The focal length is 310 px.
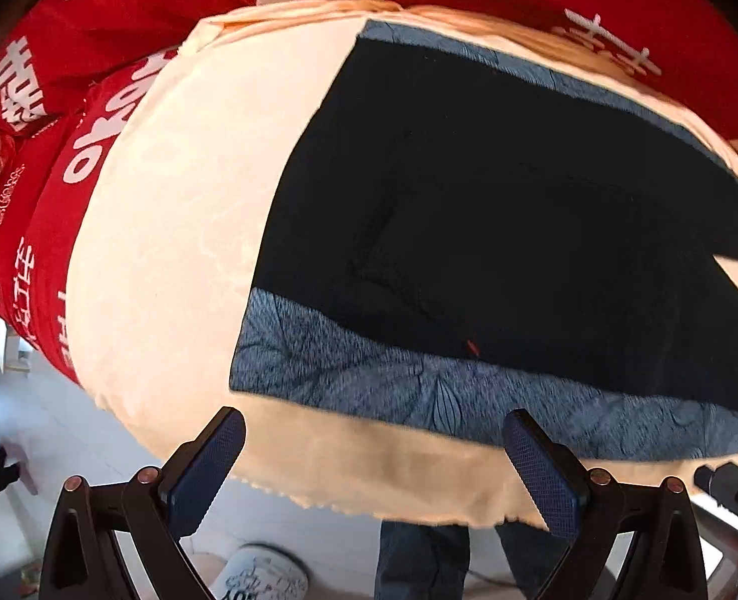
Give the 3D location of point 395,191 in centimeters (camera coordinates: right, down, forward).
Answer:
(1.7, -7.2, 19.5)

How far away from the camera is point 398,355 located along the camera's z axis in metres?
0.168

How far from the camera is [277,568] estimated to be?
535 millimetres

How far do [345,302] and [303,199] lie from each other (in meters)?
0.081

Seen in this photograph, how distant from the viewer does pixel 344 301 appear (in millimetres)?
176

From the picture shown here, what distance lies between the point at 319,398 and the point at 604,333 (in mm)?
185

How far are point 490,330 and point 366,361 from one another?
0.239 feet

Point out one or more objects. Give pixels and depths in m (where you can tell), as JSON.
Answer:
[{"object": "cream cloth", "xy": [169, 229], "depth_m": 0.216}, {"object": "white cup", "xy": [259, 590]}]

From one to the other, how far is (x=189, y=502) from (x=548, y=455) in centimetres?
11.0

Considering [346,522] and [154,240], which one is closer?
[154,240]

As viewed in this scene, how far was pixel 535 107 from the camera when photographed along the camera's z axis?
0.630 ft

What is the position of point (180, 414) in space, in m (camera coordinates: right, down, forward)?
(-0.152, 0.090, 0.202)

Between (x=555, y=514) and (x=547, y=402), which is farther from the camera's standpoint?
(x=547, y=402)

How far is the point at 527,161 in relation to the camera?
0.609 feet

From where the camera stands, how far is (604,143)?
0.589 ft

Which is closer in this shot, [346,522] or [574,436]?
[574,436]

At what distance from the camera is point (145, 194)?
0.225 meters

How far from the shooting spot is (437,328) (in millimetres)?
170
